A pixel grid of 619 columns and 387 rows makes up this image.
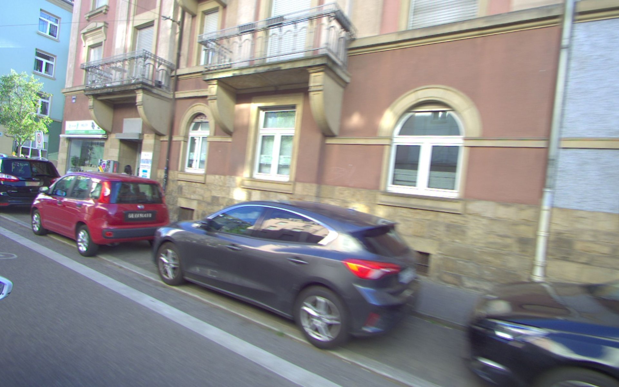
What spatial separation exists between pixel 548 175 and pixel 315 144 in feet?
15.5

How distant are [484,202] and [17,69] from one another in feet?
113

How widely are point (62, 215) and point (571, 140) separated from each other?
9561 mm

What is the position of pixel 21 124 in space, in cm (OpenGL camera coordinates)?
(-2095, 540, -2306)

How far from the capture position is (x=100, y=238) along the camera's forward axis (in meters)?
5.80

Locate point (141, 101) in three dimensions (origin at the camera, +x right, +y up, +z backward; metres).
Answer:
(-5.63, 3.22, -10.57)

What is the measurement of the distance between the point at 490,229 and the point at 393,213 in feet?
6.15

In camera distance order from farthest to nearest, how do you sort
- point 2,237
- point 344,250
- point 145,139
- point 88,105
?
1. point 88,105
2. point 145,139
3. point 2,237
4. point 344,250

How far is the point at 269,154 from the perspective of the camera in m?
9.13

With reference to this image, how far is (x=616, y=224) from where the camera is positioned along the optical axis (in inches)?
199

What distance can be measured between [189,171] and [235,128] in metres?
2.84

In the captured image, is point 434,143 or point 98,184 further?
point 434,143

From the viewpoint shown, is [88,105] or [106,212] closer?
[106,212]

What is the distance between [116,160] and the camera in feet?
41.5

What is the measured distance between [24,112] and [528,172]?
3050cm

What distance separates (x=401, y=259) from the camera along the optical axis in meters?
3.54

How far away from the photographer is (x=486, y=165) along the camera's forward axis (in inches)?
239

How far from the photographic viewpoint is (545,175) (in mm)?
5659

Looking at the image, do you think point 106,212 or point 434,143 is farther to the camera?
point 434,143

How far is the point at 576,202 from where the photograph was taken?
17.5 ft

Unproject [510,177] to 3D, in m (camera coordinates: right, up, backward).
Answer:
(3.69, 0.44, -5.87)

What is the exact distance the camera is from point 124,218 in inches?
238

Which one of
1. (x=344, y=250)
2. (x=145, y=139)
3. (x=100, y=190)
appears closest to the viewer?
(x=344, y=250)
